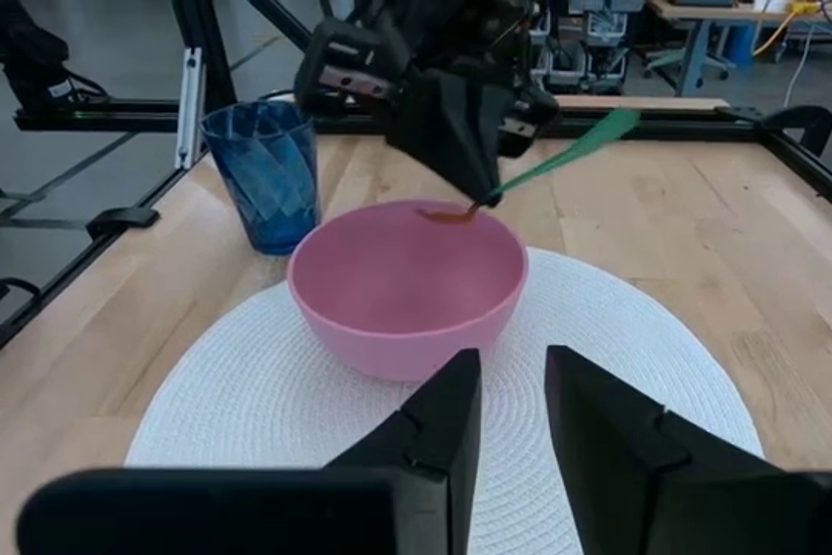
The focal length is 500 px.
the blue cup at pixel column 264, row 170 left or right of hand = Left.
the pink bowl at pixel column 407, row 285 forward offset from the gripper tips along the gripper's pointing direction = 26.7 cm.
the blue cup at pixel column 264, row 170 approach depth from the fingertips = 30.5 cm.
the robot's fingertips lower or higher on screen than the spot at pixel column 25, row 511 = Higher.
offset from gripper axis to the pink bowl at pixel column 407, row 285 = Left: 5.4 cm, down: 8.5 cm.
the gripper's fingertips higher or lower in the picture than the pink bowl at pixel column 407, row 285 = Lower.
